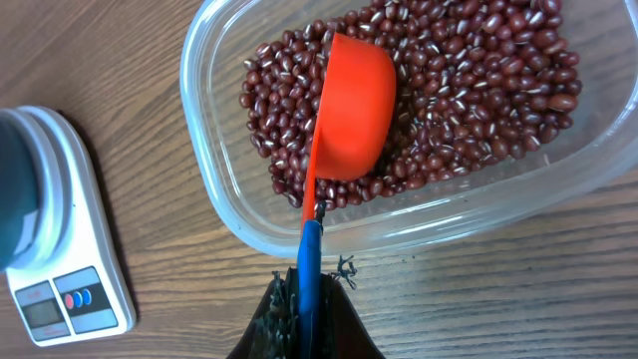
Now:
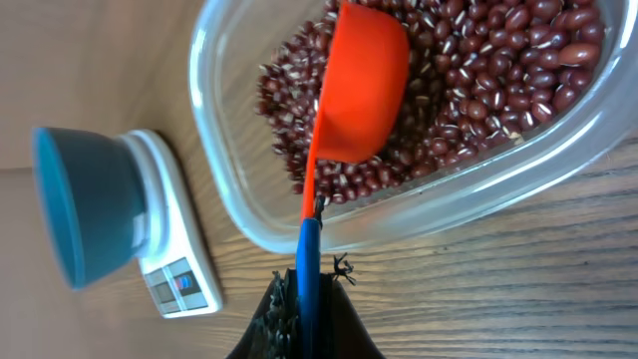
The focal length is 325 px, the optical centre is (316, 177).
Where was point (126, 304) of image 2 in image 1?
out of view
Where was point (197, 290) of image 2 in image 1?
[104, 307]
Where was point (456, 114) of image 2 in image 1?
[447, 136]
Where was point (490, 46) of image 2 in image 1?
[484, 84]
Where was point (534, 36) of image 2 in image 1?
[523, 82]
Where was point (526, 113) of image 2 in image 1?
[517, 142]
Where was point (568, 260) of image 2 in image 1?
[517, 266]
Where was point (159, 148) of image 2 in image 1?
[67, 133]
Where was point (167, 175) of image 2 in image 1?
[76, 166]
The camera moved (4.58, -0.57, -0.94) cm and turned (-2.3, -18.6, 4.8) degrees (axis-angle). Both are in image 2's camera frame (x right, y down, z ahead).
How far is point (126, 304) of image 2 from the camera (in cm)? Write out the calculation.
Match in image 1: out of view, so can't triangulate
Depth: about 58.0 cm
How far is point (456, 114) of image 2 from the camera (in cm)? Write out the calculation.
Match in image 1: (447, 136)
Lens distortion: small
Corrected for the turn = (447, 136) rotated by (2.3, 18.6, -4.8) degrees = (590, 94)
Disparity in x = 590 - 456 = 134 px
Pixels from centre = 590 - 316 = 274 px
Depth = (focal length * move right - pixels from centre * move ahead) / disparity = (325 * 4.58 - 274 * (-0.94)) / 134 = (1488.5 - (-257.56)) / 134 = 1746.06 / 134 = 13.0 cm
